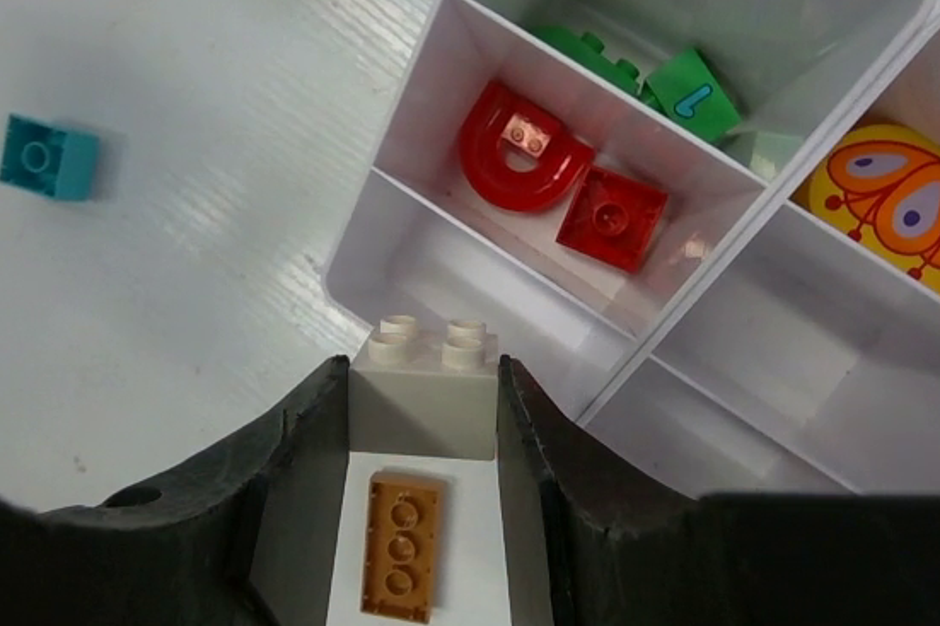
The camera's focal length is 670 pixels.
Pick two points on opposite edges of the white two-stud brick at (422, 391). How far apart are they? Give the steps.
Actual span ≈ 2.8 cm
Opposite edges: (419, 454), (426, 333)
Apparent span = √((426 - 419)² + (454 - 333)²) = 121 px
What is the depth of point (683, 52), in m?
0.231
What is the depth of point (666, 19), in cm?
23.3
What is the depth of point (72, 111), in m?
0.312
